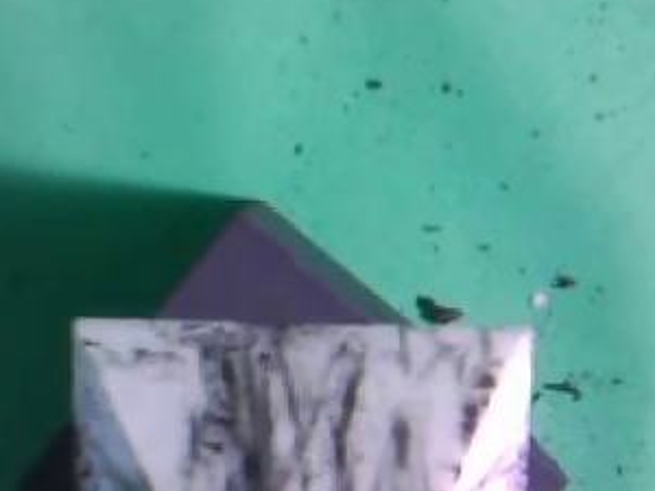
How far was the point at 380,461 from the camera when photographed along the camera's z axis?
115 mm

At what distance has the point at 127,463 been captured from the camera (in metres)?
0.114

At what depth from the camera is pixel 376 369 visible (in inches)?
4.56

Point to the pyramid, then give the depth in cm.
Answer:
[295,446], 11.4 cm

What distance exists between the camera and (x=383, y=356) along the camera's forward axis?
0.381 feet

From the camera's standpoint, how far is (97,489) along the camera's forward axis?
116 mm

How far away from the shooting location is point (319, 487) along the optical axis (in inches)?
4.48

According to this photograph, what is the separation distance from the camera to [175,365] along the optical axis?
11.5 cm

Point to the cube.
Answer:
(276, 267)
